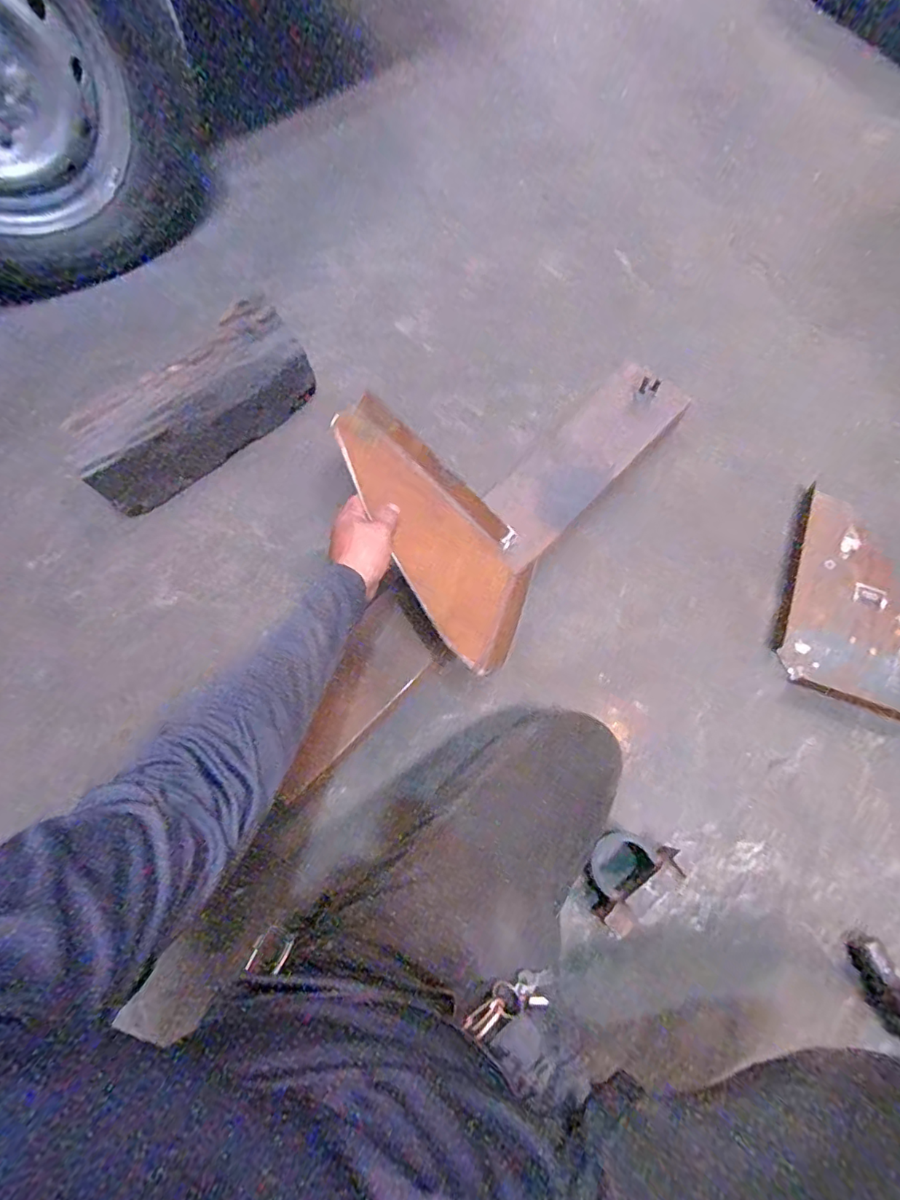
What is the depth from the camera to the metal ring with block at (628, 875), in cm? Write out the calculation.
Edges: (600, 922), (674, 847)
Physical size across the line of sight ~ 13.3 cm
Size in the image = sqrt((674 - 600)**2 + (922 - 847)**2) = 105 px
Focal length ~ 540 px
Depth = focal length * physical size / size in the image = 540 * 13.3 / 105 = 68.4 cm
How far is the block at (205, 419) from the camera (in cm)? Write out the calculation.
Edges: (85, 484), (296, 339)
Physical size across the line of sight ~ 41.8 cm
Size in the image = sqrt((296 - 85)**2 + (484 - 339)**2) = 256 px
Depth = focal length * physical size / size in the image = 540 * 41.8 / 256 = 88.2 cm
